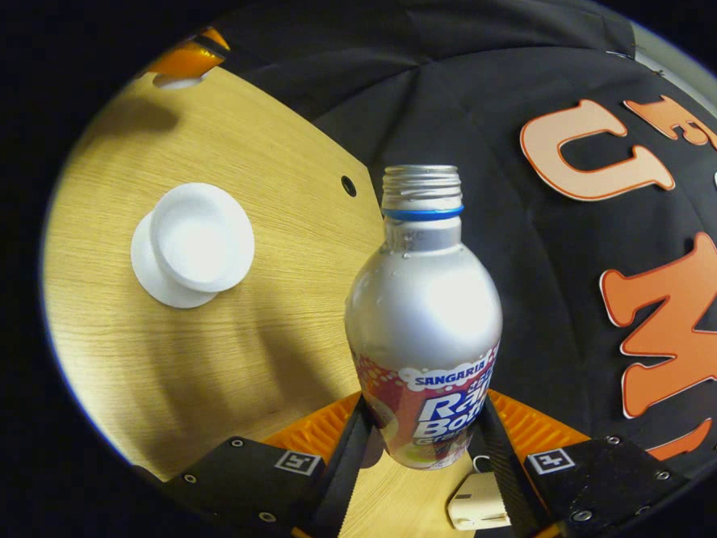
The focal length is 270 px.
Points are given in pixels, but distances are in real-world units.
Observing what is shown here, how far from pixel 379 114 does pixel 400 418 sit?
764 mm

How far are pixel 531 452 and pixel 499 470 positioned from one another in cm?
2.2

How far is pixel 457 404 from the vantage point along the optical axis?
80 mm

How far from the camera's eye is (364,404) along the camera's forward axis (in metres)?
0.121

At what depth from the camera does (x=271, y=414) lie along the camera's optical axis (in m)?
0.200

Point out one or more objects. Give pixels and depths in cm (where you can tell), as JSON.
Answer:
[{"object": "small white charger block", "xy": [479, 501]}, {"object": "teacup", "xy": [200, 239]}, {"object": "uncapped bottle", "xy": [422, 322], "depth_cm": 7.1}]

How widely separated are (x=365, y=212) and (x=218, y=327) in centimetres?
43.2

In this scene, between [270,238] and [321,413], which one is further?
[270,238]

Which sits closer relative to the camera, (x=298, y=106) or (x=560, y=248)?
(x=560, y=248)

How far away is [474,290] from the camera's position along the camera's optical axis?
2.93 inches

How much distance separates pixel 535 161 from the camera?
1.256 feet

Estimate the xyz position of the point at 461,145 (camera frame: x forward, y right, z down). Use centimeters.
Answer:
(48.9, 21.2, -32.3)

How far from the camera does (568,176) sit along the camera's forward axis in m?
0.338

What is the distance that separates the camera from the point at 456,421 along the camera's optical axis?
8.6 cm

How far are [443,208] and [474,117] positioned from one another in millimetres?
604

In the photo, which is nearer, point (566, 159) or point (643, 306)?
point (643, 306)

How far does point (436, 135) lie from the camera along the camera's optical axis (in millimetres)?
527

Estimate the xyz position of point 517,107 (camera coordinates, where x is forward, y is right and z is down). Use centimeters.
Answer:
(40.9, 33.3, -44.9)
